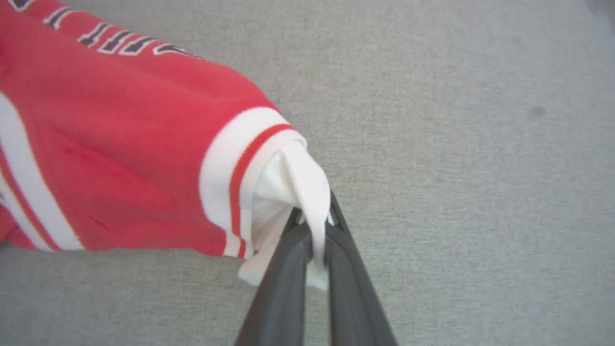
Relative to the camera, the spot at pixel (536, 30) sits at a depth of 21.5 cm.
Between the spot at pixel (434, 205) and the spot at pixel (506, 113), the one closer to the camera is the spot at pixel (434, 205).
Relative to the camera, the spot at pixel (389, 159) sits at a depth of 16.0 cm.
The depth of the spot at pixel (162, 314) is 13.1 cm.
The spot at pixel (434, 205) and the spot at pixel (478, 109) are 8.7 cm apart.
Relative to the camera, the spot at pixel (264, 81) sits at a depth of 16.1 cm.
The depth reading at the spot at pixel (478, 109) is 17.9 cm.
